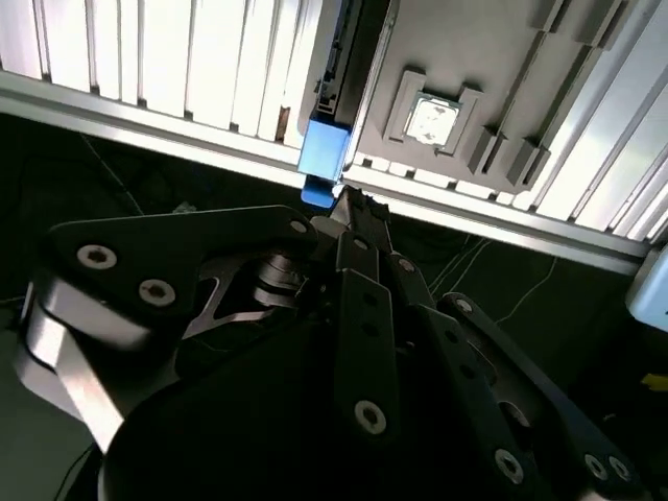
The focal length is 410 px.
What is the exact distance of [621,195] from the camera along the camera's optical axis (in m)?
0.37

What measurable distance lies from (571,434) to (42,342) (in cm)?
10.7

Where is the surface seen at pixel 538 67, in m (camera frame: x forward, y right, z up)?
(0.309, 0.155, 0.137)

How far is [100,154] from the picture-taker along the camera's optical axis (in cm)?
127.0

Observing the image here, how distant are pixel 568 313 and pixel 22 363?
173.0cm

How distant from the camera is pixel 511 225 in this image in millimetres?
397

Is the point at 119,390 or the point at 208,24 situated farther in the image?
the point at 208,24

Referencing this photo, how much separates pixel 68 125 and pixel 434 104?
0.32 meters

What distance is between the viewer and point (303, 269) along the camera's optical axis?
0.11 meters

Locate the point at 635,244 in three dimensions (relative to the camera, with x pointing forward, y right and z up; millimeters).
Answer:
(395, 293, 3)

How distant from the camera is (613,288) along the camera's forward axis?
1447mm

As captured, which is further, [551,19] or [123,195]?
[123,195]

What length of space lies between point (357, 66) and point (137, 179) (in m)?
1.29

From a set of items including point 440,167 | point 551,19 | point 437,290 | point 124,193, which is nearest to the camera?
point 551,19

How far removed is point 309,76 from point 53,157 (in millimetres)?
1292

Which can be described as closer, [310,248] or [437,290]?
[310,248]

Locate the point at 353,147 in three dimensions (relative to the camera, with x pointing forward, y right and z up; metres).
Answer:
(0.209, 0.011, 0.051)

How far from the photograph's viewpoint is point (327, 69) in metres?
0.18

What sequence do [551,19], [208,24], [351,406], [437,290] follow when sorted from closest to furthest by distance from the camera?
1. [351,406]
2. [551,19]
3. [208,24]
4. [437,290]

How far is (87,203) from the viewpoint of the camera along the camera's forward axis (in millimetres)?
1356

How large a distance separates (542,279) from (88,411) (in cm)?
158.4

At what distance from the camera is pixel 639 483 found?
0.08 meters

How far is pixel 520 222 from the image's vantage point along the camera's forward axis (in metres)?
0.39
